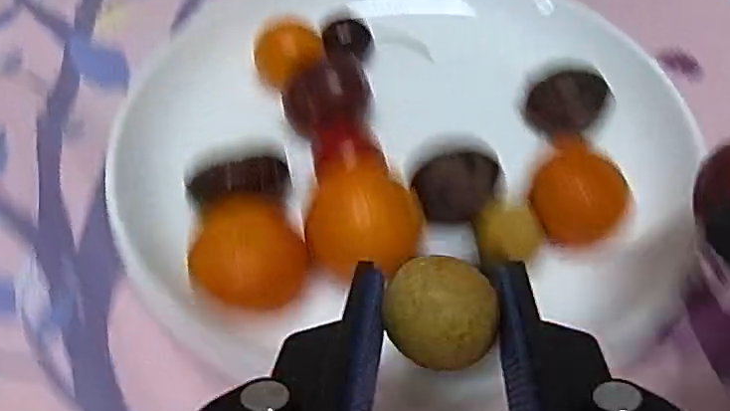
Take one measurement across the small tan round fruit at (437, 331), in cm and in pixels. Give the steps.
Actual size ≈ 2.2 cm
Opposite edges: (431, 371), (449, 257)
Size in the image = √((449 − 431)² + (371 − 257)²) = 115 px
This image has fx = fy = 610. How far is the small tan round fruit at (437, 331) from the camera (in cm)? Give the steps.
Depth = focal length × actual size / size in the image = 610 × 2.2 / 115 = 11.7 cm
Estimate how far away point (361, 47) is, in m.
0.30
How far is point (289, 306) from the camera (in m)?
0.20
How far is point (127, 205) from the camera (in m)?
0.21
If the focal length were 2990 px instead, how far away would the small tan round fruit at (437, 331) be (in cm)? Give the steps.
Depth = focal length × actual size / size in the image = 2990 × 2.2 / 115 = 57.2 cm
